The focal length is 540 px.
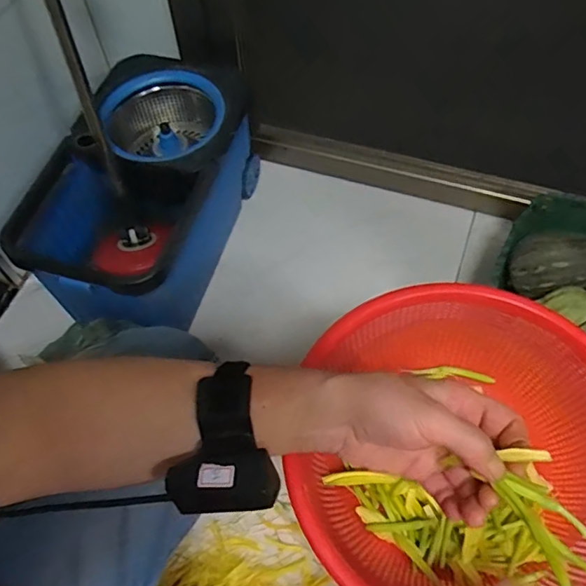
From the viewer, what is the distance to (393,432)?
0.340 m

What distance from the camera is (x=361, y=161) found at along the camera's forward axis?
1.096 metres

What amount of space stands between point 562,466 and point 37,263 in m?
0.674

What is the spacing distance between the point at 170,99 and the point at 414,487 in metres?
0.765

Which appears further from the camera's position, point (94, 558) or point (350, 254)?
point (350, 254)

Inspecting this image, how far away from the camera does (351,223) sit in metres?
1.072

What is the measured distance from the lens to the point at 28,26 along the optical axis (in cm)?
72.8

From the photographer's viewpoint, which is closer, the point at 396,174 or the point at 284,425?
the point at 284,425

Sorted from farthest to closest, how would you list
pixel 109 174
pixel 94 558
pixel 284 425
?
1. pixel 109 174
2. pixel 94 558
3. pixel 284 425

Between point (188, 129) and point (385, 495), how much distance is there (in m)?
0.739

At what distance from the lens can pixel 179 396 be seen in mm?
350

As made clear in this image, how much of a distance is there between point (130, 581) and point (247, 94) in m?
0.703

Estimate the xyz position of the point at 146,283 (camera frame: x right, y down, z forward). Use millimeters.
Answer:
(-198, -13, 730)

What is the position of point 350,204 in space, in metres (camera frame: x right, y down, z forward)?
(0.114, -0.175, 1.086)

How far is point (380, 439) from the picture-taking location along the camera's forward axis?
34.7cm

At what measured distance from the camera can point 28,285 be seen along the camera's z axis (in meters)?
0.928

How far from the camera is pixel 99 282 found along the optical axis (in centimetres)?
73.9

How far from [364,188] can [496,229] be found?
266mm

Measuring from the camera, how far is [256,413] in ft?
1.160

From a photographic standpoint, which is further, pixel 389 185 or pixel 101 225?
pixel 389 185

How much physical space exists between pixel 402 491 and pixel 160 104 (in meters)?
0.782

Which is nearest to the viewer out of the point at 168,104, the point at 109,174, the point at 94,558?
the point at 94,558

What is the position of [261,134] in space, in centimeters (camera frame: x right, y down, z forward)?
(-6.2, -30.7, 106.5)
